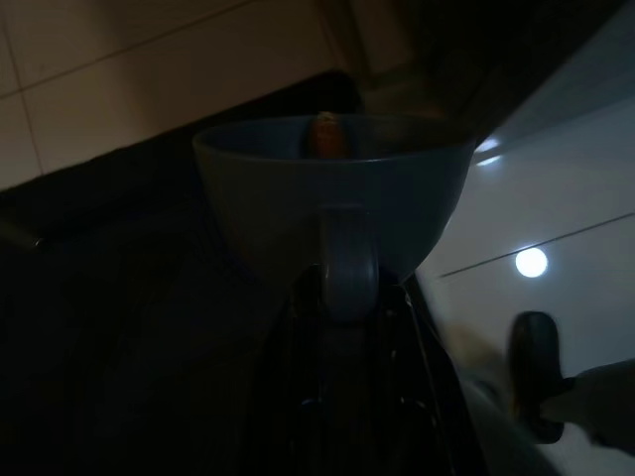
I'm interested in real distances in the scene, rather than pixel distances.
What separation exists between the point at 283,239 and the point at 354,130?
0.132 m

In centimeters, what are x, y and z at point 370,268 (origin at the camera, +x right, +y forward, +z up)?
(1.1, 8.6, -0.7)

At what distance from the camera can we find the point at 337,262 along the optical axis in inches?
3.38

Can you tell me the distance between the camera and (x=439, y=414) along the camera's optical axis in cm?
6.7

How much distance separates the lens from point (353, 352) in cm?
8.3

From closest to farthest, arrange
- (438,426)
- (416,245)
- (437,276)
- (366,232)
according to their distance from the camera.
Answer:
1. (438,426)
2. (366,232)
3. (416,245)
4. (437,276)

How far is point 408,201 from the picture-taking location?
0.370 ft

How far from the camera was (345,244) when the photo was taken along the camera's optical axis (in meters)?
0.089

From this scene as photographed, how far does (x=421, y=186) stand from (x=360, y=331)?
0.047 metres

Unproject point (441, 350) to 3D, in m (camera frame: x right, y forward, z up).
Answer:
(0.023, 0.078, -0.022)

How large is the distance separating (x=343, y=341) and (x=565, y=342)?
68.6 centimetres

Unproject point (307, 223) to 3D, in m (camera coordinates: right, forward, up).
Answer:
(-0.004, 0.111, 0.003)

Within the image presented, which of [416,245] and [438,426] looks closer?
[438,426]

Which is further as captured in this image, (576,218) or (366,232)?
(576,218)

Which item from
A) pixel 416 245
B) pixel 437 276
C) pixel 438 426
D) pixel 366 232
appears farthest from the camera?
pixel 437 276

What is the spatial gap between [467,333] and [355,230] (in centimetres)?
61.0

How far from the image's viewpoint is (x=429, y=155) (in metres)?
0.109

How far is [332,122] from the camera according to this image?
0.223m

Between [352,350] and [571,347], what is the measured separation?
2.269 ft

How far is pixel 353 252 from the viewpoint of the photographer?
0.087 metres

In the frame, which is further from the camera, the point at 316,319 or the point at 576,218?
the point at 576,218

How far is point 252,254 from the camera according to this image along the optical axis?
131 millimetres
